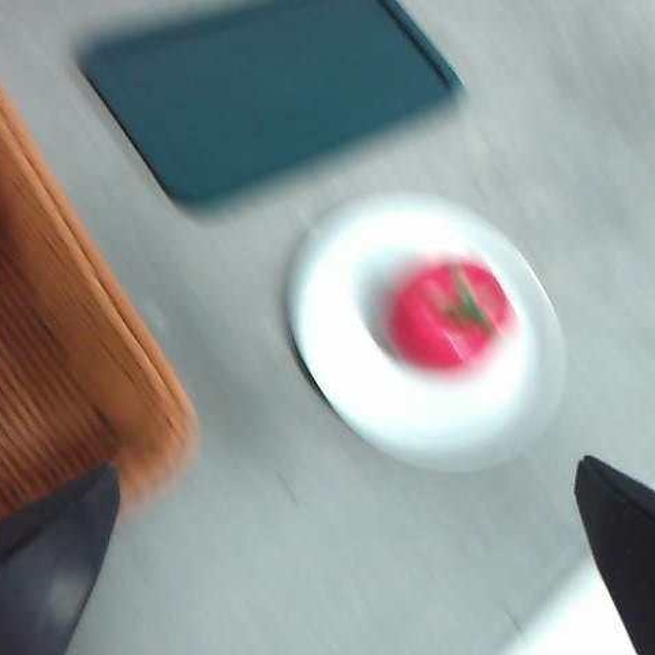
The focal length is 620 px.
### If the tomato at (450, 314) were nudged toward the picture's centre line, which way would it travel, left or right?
Left

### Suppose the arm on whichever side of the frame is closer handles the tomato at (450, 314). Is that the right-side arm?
Yes

